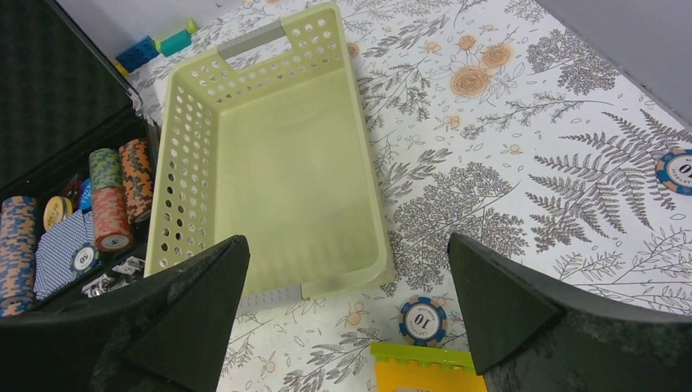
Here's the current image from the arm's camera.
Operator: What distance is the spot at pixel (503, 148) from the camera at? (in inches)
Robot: Somewhere near 13.1 inches.
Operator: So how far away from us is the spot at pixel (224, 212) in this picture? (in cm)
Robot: Approximately 40.6 centimetres.
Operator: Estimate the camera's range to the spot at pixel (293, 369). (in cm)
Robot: Roughly 31.2 centimetres from the viewpoint.
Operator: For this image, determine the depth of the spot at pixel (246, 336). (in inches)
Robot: Around 13.3 inches.
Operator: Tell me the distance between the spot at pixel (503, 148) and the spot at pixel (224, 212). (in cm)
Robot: The distance is about 30.6 centimetres.
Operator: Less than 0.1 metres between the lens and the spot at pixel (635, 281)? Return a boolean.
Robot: False
